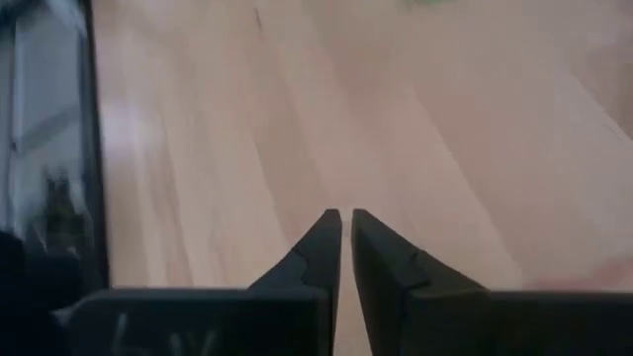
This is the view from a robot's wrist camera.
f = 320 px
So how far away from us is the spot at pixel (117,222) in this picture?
~33 centimetres.
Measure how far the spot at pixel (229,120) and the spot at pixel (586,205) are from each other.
~29 centimetres.
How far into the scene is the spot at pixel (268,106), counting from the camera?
~30 centimetres.
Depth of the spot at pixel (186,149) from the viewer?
~33 centimetres.
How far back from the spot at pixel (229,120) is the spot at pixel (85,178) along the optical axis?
~5 centimetres.
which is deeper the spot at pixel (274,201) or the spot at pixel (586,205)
The spot at pixel (274,201).
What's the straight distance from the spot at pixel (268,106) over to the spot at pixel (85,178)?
~24 centimetres.
